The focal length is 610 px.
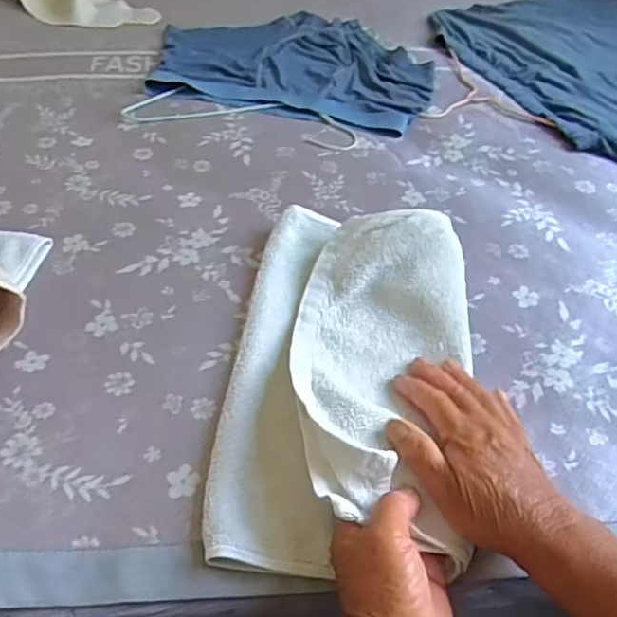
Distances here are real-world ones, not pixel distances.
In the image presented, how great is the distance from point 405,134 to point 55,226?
0.399 metres

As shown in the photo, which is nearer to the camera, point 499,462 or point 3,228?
point 499,462

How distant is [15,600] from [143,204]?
368mm

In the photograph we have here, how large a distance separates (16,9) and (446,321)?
0.780 metres

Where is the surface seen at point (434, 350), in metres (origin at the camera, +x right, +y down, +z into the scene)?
(0.103, 0.034, 0.498)

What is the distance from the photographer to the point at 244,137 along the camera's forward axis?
69.9 cm

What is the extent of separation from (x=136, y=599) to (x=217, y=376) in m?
0.165

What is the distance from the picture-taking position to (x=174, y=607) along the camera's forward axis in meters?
0.397

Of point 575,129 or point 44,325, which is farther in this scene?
point 575,129

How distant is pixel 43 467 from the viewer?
0.430 metres

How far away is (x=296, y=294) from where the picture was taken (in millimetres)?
527

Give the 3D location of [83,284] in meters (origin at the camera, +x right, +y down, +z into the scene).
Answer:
(-0.197, -0.021, 0.540)

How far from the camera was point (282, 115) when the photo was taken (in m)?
0.731

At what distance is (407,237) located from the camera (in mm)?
524

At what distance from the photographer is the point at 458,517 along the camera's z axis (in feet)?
1.266

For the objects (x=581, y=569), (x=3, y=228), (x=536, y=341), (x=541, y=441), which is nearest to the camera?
(x=581, y=569)

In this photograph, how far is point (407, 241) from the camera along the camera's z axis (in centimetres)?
52.3

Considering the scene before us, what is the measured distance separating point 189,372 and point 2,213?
27.1 centimetres

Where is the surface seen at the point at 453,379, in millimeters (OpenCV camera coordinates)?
(109, 53, 459)

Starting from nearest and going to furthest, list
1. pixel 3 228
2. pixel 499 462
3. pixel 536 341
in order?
pixel 499 462, pixel 536 341, pixel 3 228

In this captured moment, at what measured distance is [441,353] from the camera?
49.5 centimetres

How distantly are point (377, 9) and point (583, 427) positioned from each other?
784 mm

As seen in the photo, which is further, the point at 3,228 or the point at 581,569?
the point at 3,228
